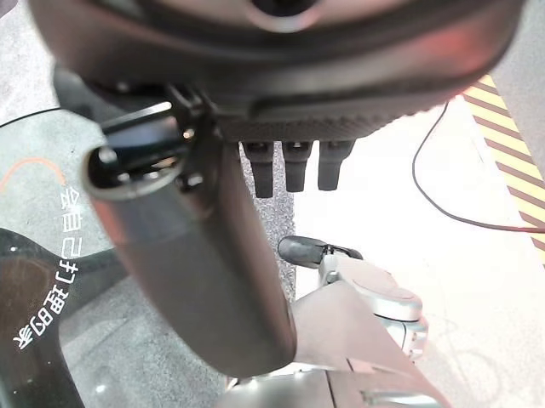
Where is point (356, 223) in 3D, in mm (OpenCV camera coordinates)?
(207, 26, 626)

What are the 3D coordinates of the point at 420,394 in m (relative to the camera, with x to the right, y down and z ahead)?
(0.060, 0.074, 0.104)

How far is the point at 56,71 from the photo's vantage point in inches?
1.82

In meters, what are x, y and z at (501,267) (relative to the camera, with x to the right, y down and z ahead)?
(0.517, 0.124, 0.576)

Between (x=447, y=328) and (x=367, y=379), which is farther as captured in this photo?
(x=447, y=328)

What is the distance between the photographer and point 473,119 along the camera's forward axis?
64.0 cm

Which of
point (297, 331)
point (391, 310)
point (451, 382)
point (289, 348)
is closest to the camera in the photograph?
point (289, 348)

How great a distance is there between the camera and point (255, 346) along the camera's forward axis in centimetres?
7.6

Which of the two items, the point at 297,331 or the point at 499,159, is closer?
the point at 297,331

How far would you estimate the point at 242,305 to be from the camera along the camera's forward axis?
6.7 cm

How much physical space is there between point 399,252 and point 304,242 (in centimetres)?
24.4

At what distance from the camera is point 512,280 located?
0.571 m

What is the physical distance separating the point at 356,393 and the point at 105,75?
4.91 inches

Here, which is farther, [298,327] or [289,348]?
[298,327]

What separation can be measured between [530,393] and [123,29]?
860 millimetres

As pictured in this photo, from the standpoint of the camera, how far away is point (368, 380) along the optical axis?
107mm

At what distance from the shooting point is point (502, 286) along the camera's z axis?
22.47 inches

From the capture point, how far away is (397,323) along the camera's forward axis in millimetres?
288

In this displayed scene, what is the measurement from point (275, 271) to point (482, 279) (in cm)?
69.7

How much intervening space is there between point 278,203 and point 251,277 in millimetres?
590

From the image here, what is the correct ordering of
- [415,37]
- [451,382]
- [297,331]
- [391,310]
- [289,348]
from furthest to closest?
[451,382], [391,310], [297,331], [289,348], [415,37]

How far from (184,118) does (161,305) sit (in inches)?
1.67

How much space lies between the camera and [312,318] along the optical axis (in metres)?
0.141
